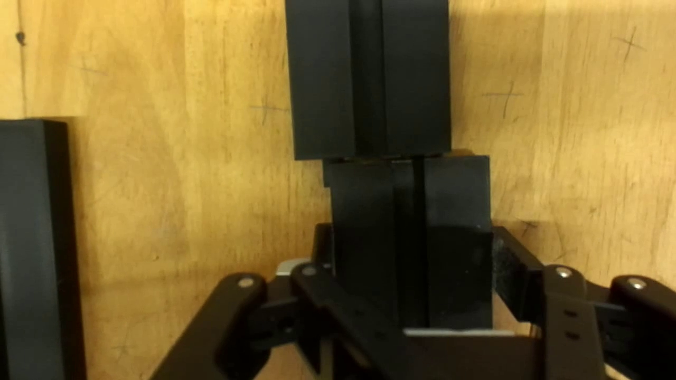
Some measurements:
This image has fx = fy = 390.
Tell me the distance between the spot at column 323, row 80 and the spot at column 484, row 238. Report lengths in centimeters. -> 8.7
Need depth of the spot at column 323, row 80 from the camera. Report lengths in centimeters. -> 14.7
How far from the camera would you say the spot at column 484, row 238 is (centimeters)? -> 15.1
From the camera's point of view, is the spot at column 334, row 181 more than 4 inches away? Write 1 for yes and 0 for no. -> 1
